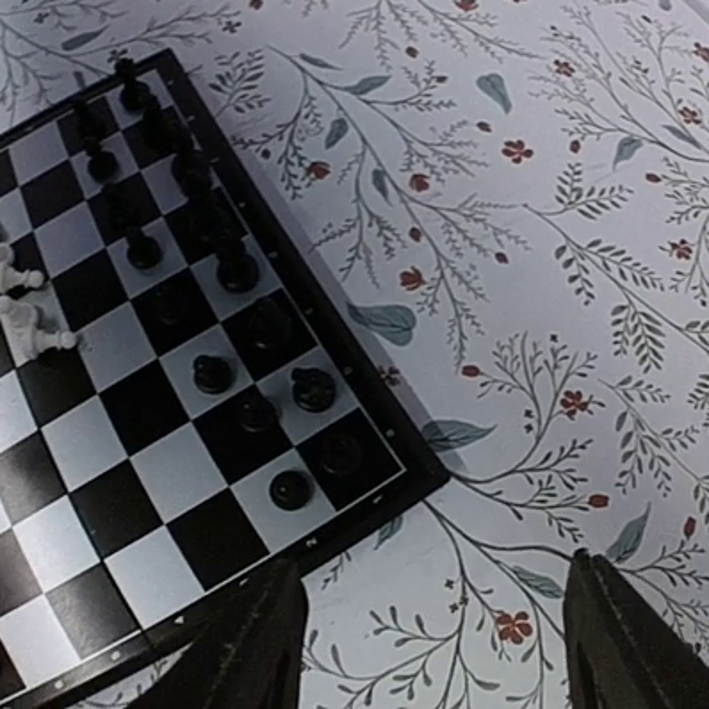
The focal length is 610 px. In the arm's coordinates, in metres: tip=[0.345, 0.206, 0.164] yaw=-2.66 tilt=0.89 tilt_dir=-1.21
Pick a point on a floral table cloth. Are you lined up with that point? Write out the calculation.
Floral table cloth: pixel (676, 351)
Spot straight below the gripper: (380, 564)
Offset right in the picture ≈ 0.150 m
Offset up in the picture ≈ 0.094 m
Picture right, in the arm's axes = (cos(yaw), sin(yaw)) = (cos(-2.66), sin(-2.66)) = (-0.886, -0.463)
Picture up, in the arm's axes = (-sin(yaw), cos(yaw)) = (0.463, -0.886)
Move = offset right × picture right + offset up × picture up = 0.150 × (-0.886, -0.463) + 0.094 × (0.463, -0.886) = (-0.089, -0.153) m
New position = tip + move = (0.345, 0.206) + (-0.089, -0.153) = (0.256, 0.053) m
Length of the move = √((-0.089)² + (-0.153)²) = 0.177 m
Lined up (within 0.02 m)? 0.177 ≥ 0.02, so no
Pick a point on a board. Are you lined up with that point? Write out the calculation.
Board: pixel (89, 490)
Spot straight below the gripper: (380, 564)
Offset right in the picture ≈ -0.121 m
Offset up in the picture ≈ 0.023 m
Picture right, in the arm's axes = (cos(yaw), sin(yaw)) = (cos(-2.66), sin(-2.66)) = (-0.886, -0.463)
Picture up, in the arm's axes = (-sin(yaw), cos(yaw)) = (0.463, -0.886)
Move = offset right × picture right + offset up × picture up = -0.121 × (-0.886, -0.463) + 0.023 × (0.463, -0.886) = (0.118, 0.036) m
New position = tip + move = (0.345, 0.206) + (0.118, 0.036) = (0.463, 0.242) m
Length of the move = √(0.118² + 0.036²) = 0.123 m
Lined up (within 0.02 m)? 0.123 ≥ 0.02, so no
